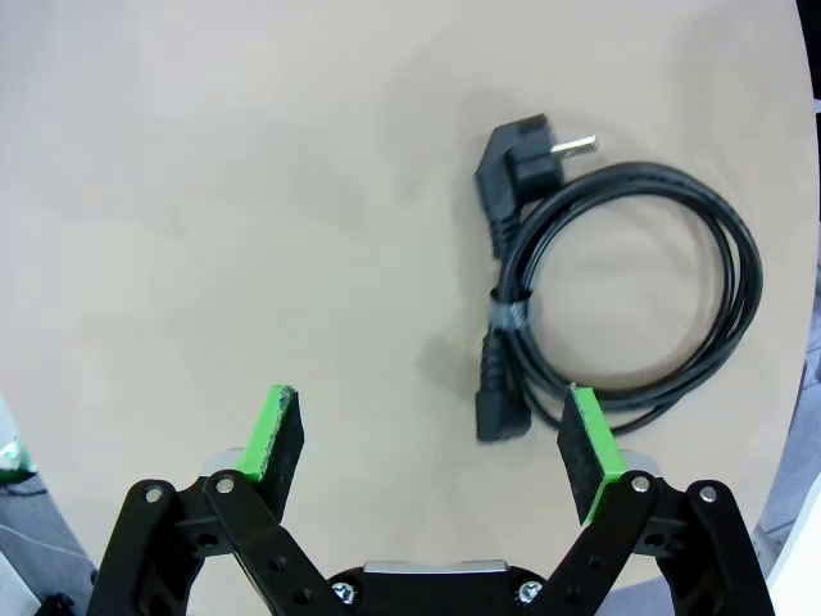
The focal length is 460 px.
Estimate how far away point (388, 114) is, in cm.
20.2
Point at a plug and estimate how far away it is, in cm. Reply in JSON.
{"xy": [517, 173], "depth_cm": 18.5}
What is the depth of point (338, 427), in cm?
25.5
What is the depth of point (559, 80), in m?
0.19
